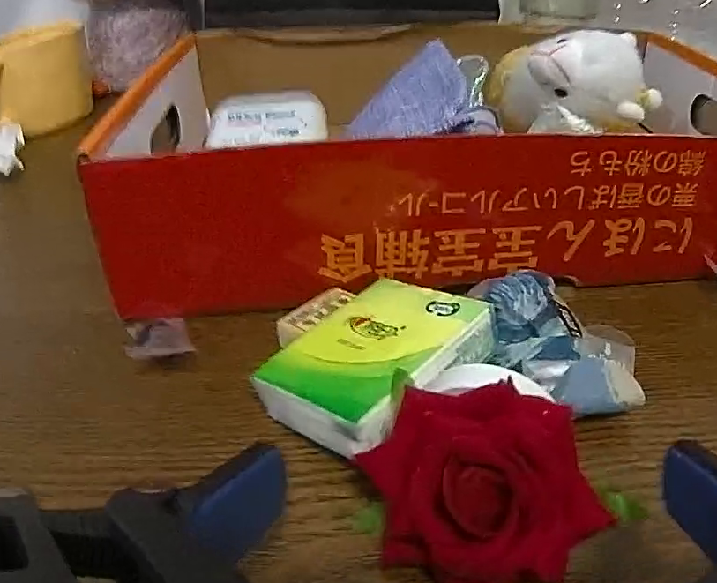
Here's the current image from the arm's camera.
Query: So how far is the surface at [678, 480] from the surface at [366, 280]? In m, please. Answer in JSON.
Result: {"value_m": 0.156}
Query: So how far is the surface at [436, 68] from the surface at [665, 367]? In m, please. Answer in JSON.
Result: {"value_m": 0.181}
Query: So how far is the surface at [551, 145] from the surface at [583, 544]? In m, please. Answer in JSON.
Result: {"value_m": 0.139}
Query: Camera distance of the surface at [664, 106]? In m, please. Answer in JSON.
Result: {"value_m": 0.409}
Query: Guess how far the surface at [436, 68] is from the lens. In m, please. Answer in JSON.
Result: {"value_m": 0.312}
Query: Less than 0.5 meters between the lens and the surface at [665, 367]? Answer in JSON.
Result: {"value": true}
